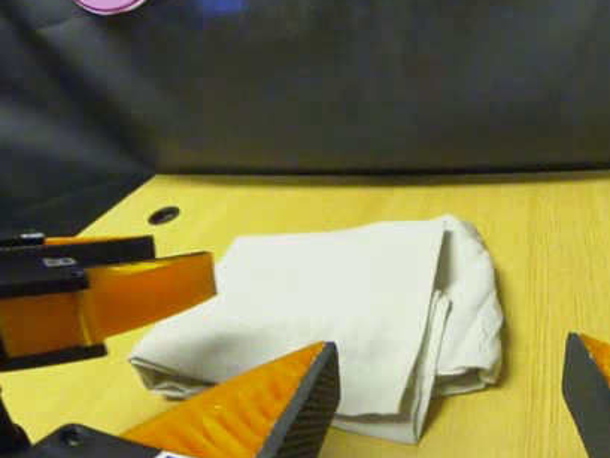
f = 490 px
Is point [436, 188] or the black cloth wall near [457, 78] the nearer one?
the black cloth wall near [457, 78]

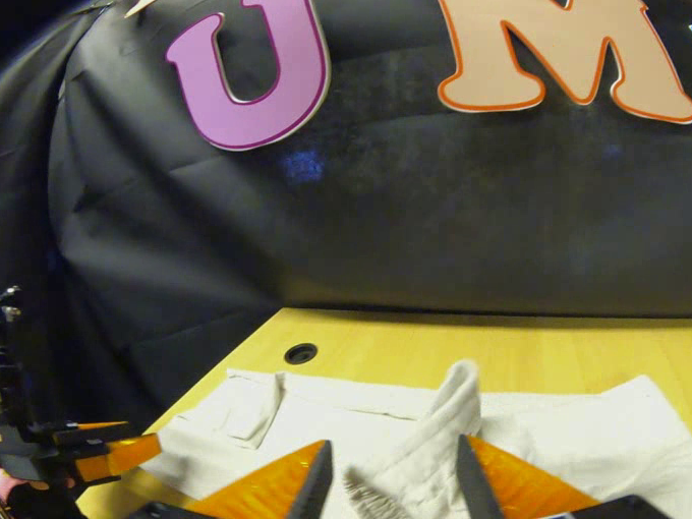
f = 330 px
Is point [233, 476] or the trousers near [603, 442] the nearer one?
the trousers near [603, 442]

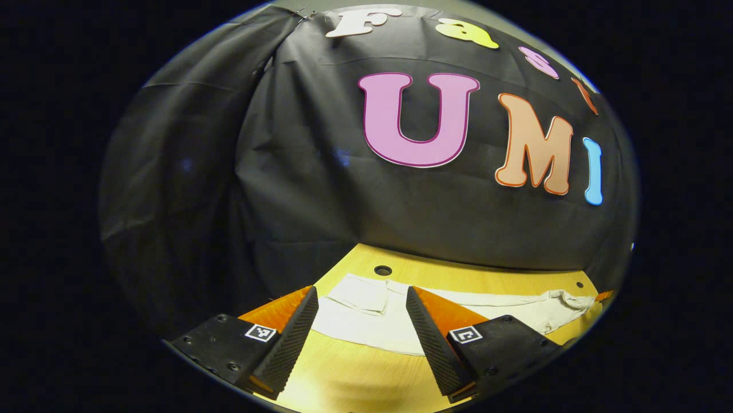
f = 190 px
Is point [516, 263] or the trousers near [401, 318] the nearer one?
the trousers near [401, 318]

